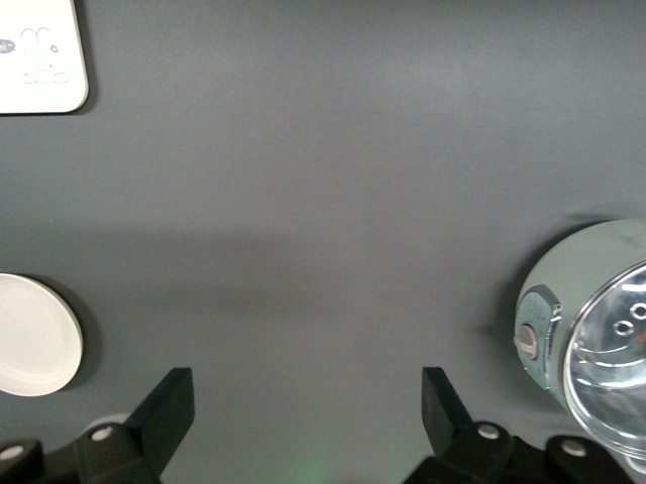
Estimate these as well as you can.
range to the shiny metal pot @ (x=595, y=343)	45 cm.
the spot at pixel (x=367, y=419) distance from viewpoint	60 cm.
depth at the spot at pixel (x=10, y=363)	61 cm.
depth reading for the spot at pixel (x=13, y=157)	53 cm.
closer to viewer the spot at pixel (x=520, y=152) vs the spot at pixel (x=87, y=398)	The spot at pixel (x=520, y=152).
the spot at pixel (x=570, y=256) distance to camera	44 cm.
